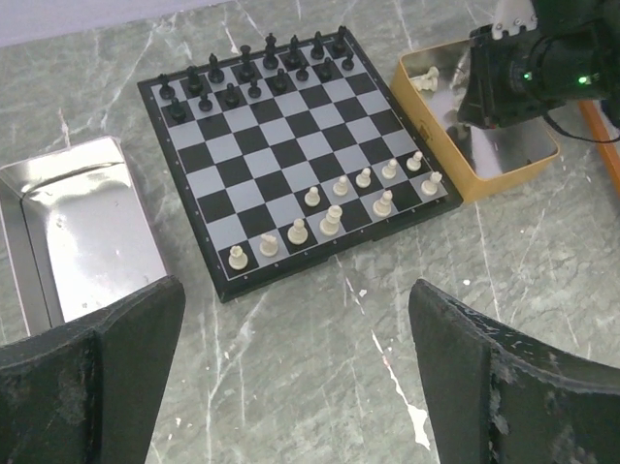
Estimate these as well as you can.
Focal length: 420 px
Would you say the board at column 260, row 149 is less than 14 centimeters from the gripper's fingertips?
No.

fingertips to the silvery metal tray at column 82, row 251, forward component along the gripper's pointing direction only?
The gripper's remaining advance to be level with the silvery metal tray at column 82, row 251 is 0.166 meters.

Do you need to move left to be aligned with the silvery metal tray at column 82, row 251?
Yes.

